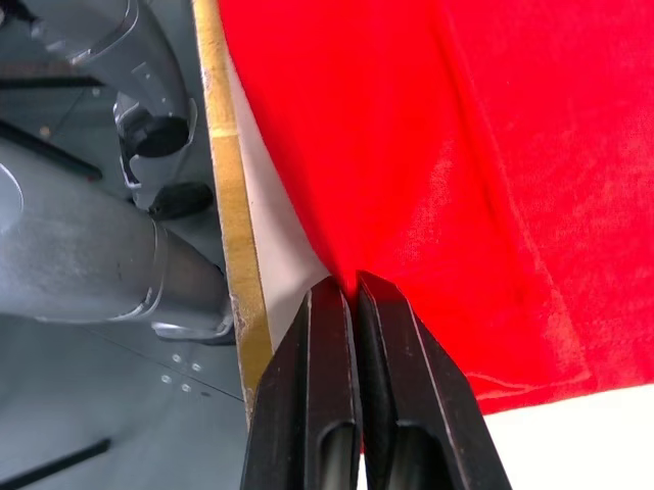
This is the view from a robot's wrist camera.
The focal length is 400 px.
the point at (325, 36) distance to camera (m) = 0.11
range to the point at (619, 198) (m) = 0.11
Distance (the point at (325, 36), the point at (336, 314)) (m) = 0.08
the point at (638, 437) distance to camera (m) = 0.10
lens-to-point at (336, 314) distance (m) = 0.07
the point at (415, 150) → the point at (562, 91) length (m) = 0.05
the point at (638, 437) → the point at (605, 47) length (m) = 0.11
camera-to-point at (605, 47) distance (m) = 0.12
